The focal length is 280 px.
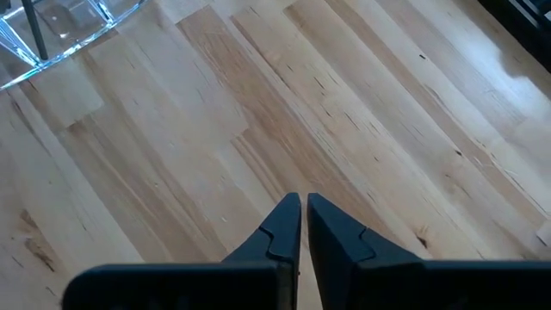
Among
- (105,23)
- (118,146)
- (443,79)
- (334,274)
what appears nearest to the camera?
(334,274)

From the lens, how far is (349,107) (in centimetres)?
25.1

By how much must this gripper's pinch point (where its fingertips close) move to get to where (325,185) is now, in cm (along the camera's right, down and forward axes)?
(2.6, 0.6, 12.4)

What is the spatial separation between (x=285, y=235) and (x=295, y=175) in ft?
0.534

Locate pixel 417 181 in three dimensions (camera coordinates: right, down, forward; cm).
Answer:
(11.9, 2.2, 24.3)

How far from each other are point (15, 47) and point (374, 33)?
0.316 metres

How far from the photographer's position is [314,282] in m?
0.215

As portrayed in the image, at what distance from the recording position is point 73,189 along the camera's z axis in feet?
0.690

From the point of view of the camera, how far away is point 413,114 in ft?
0.843

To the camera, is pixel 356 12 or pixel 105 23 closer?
pixel 105 23

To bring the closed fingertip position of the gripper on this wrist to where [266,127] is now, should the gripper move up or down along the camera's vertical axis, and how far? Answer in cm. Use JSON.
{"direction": "up", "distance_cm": 4.3}

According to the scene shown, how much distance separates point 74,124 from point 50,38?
8.2cm

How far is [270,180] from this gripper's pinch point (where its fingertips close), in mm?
121

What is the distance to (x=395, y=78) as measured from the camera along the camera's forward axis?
263 millimetres

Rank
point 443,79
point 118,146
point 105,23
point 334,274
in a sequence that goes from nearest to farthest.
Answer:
point 334,274 → point 118,146 → point 105,23 → point 443,79

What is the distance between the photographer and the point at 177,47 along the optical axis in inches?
9.67

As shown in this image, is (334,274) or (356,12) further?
(356,12)

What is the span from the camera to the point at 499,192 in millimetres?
249

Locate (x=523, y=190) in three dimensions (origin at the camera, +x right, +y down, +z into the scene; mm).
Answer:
(222, 32, 252)

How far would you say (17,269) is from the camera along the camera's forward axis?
0.638 feet

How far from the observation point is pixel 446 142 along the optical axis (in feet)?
0.835

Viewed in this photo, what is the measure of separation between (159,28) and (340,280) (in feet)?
0.859

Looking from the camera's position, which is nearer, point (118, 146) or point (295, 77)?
point (118, 146)

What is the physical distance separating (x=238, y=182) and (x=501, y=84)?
27.5cm

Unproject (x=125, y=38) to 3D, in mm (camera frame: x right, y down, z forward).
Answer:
(-137, -104, 242)

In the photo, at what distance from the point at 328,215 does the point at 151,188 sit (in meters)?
0.177

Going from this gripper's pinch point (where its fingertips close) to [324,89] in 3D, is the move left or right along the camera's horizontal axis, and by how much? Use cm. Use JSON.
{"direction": "right", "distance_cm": 2.9}
